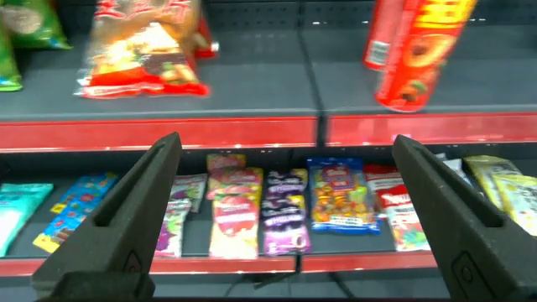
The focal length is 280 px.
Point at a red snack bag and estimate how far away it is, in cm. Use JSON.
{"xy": [433, 18], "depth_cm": 28.0}
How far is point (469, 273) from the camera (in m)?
0.08
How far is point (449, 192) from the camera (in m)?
0.09
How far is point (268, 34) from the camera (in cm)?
54.9
